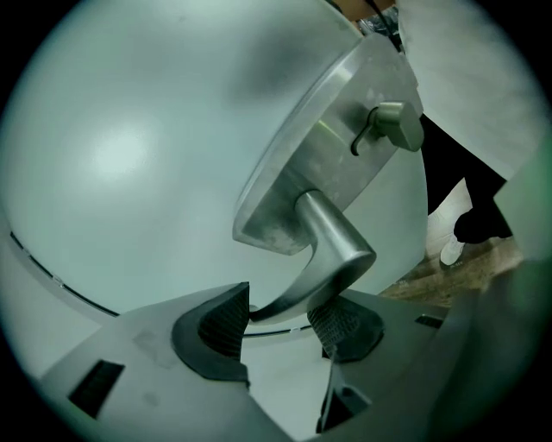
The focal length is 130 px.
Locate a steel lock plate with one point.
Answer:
(319,165)

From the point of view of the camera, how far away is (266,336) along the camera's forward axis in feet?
2.006

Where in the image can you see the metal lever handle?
(332,246)

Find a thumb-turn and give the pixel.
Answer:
[392,125]
